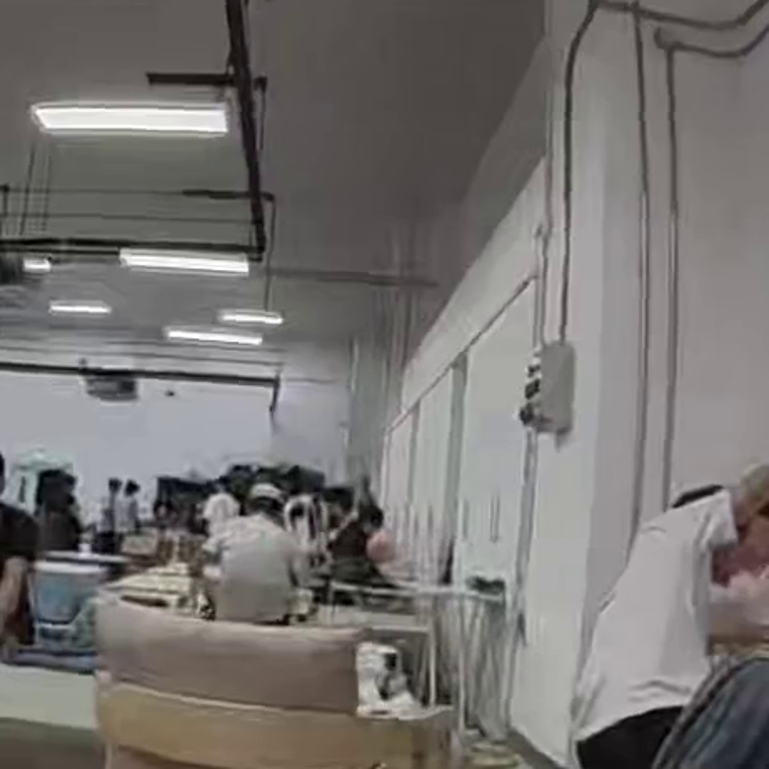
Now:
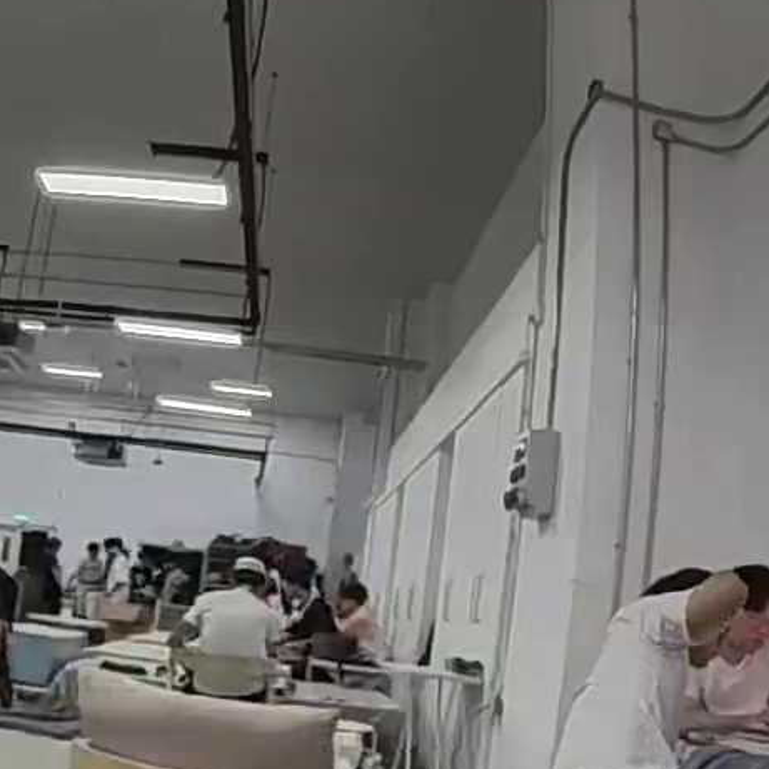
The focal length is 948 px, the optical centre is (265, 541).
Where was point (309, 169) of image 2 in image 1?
[307, 91]
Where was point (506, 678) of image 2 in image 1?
[528, 594]
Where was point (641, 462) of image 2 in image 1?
[657, 374]
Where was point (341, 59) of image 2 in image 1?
out of view
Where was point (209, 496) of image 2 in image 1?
[223, 425]
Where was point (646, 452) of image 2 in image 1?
[661, 363]
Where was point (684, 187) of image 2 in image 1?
[690, 95]
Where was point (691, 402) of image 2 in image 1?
[705, 312]
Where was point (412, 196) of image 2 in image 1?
[414, 114]
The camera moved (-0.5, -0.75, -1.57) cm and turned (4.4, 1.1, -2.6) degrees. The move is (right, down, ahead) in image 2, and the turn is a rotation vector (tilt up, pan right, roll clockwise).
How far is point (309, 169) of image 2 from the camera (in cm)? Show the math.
In image 1: (307, 91)
Lens distortion: too large to triangulate
Estimated depth ≈ 855.7 cm
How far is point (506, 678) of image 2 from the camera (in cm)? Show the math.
In image 1: (528, 594)
Lens distortion: small
Corrected for the turn = (528, 594) rotated by (-4.4, -1.1, 2.6) degrees = (506, 679)
Parallax in y = 679 - 678 = 1 px, too small to triangulate
Estimated depth ≈ 433.7 cm
